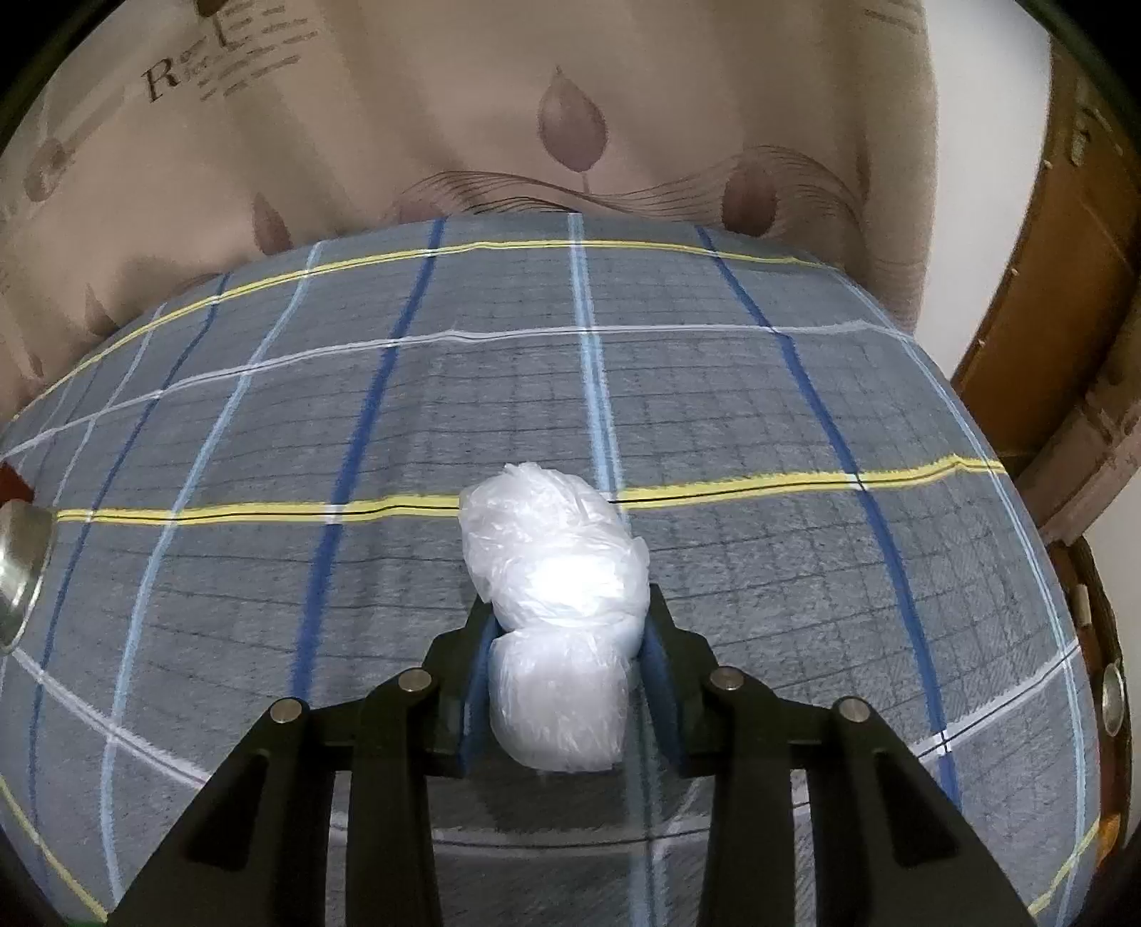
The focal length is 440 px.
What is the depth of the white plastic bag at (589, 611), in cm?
9.9
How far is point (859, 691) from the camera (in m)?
0.10
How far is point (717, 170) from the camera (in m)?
0.28
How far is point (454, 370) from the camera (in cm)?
20.1
